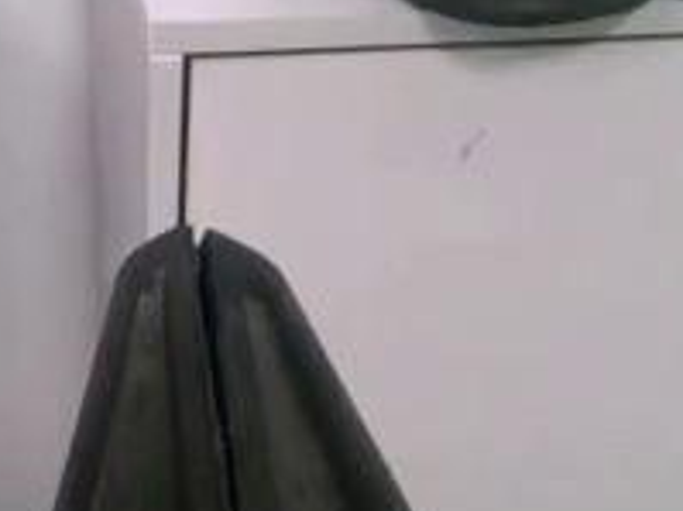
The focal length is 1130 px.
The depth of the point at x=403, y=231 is 40.1 cm.
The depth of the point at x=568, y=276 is 43.1 cm.
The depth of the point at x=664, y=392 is 48.6 cm.
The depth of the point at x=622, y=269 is 43.4 cm.
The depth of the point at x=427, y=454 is 48.0 cm.
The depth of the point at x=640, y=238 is 42.6 cm.
